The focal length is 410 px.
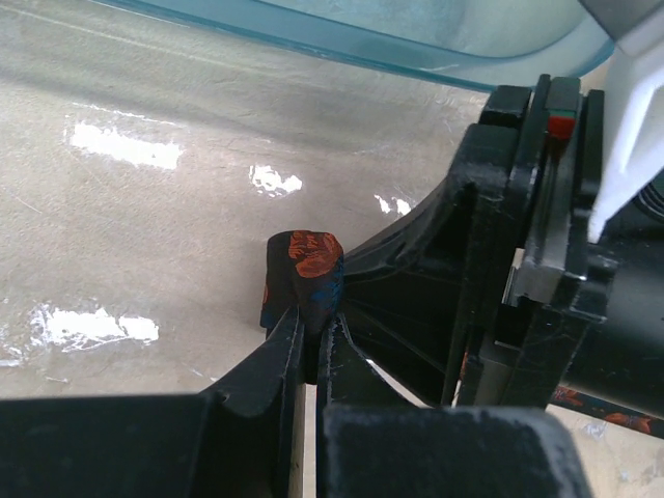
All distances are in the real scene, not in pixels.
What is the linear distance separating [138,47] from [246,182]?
0.235 ft

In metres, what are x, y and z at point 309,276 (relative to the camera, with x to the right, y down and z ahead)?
(-0.009, 0.008, 0.130)

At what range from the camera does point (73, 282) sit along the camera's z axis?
17.0cm

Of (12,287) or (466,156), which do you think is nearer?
(466,156)

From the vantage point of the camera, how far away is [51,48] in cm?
16.2

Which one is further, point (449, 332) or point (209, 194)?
point (209, 194)

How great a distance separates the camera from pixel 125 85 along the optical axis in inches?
6.70

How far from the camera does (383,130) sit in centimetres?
20.6

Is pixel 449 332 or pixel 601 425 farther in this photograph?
pixel 601 425

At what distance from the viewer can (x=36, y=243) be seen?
16.5 cm

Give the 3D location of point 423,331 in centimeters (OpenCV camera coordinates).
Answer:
(3.0, 2.8, 14.1)

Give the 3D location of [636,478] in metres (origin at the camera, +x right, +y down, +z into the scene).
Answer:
(0.210, 0.160, 0.283)

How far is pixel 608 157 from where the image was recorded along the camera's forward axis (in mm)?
75

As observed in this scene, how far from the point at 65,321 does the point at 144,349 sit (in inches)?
1.33

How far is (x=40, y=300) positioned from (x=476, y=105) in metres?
0.231

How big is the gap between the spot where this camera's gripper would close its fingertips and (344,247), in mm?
64

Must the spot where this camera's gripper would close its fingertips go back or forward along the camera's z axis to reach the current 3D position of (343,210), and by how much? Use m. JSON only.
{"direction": "forward", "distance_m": 0.055}

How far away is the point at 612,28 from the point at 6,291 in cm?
21.4

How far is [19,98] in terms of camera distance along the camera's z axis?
160 mm

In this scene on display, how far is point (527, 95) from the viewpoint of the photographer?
0.107 m

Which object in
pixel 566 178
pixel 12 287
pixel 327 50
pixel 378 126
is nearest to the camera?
pixel 566 178

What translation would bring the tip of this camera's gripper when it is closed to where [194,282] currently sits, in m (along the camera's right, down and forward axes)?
(-0.058, -0.011, 0.037)

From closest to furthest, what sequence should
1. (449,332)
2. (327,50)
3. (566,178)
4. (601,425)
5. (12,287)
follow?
(566,178)
(327,50)
(449,332)
(12,287)
(601,425)

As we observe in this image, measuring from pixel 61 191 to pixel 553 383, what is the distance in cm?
18.9

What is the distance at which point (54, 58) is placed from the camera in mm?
162

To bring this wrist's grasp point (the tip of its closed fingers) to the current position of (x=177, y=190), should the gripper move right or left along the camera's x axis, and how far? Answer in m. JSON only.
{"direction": "left", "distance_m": 0.064}

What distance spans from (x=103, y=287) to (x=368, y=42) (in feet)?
0.479
